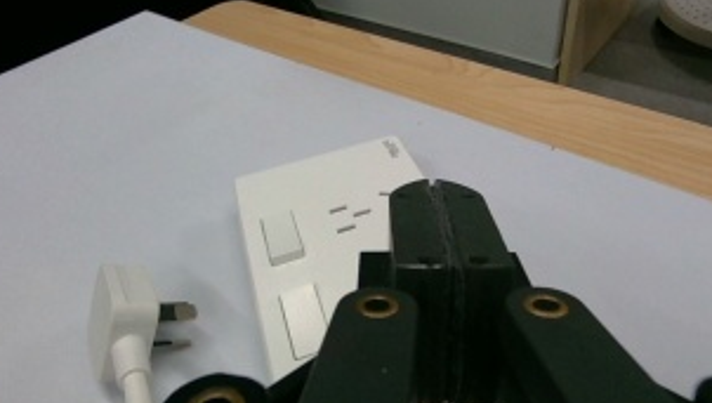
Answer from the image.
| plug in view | Yes. |
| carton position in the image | Not in this picture. |
